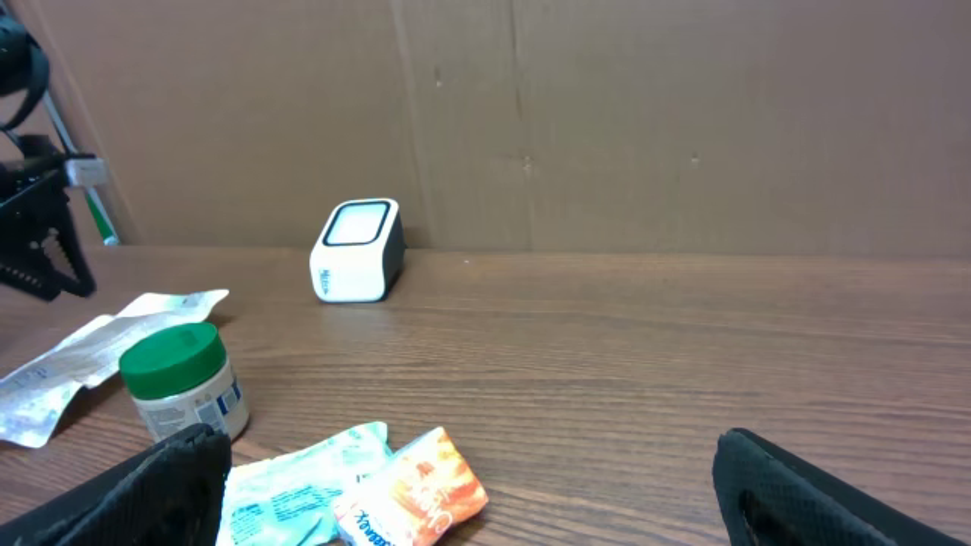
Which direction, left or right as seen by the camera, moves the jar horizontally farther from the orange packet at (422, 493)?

left

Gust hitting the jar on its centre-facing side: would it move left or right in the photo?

left

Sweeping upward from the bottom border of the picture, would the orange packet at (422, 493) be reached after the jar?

no

